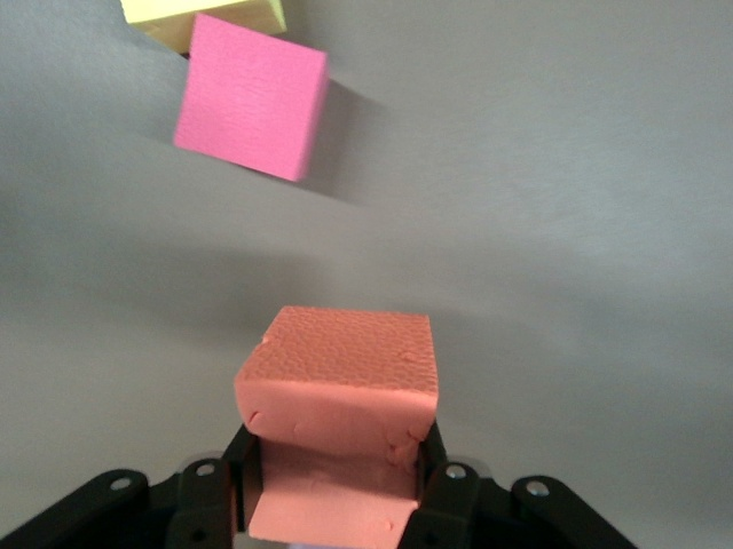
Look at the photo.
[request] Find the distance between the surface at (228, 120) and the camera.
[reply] 20.9 cm
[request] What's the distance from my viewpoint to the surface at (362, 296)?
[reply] 29.8 cm
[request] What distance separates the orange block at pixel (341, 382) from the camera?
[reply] 12.6 cm
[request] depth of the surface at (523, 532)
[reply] 10.2 cm
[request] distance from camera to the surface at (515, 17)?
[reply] 25.6 cm
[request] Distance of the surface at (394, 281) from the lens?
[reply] 29.6 cm
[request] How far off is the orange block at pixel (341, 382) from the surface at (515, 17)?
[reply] 24.2 cm
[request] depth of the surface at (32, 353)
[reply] 29.7 cm
